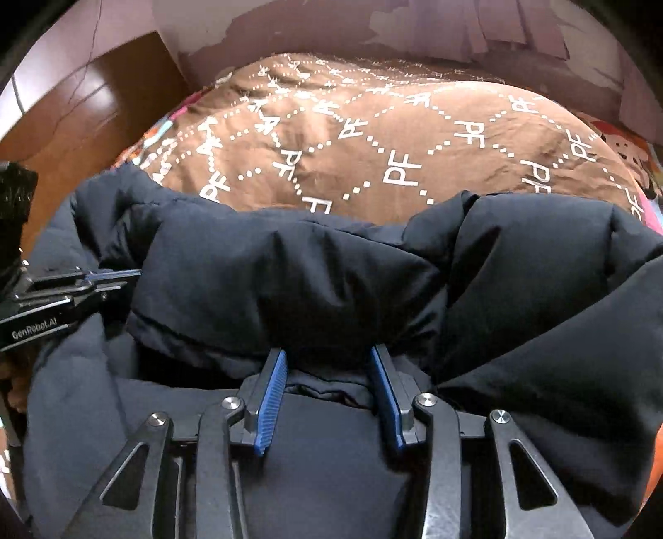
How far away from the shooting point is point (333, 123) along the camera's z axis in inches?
8.36

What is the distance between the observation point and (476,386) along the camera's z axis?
84mm

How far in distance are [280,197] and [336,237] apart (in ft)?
0.376

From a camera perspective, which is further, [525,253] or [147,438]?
[525,253]

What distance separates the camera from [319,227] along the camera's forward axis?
0.111 meters

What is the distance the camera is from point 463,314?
0.325ft

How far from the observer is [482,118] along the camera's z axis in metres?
0.151

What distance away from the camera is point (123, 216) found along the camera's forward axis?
0.152 m

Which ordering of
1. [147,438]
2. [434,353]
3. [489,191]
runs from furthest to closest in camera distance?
[489,191] > [434,353] > [147,438]

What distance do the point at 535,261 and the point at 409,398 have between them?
0.246 feet

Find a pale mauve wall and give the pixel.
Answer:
(331, 25)

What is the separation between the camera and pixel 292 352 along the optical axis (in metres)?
0.114

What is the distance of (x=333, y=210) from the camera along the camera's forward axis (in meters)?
0.180

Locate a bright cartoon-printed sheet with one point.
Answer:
(622, 140)

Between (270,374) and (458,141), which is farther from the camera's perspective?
(458,141)

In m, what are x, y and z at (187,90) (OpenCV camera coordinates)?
(-0.637, -0.898, 0.756)

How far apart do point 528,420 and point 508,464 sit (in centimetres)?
3.5

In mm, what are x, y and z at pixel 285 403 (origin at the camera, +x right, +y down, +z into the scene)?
(-18, 47, 96)

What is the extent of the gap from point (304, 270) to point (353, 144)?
146 millimetres
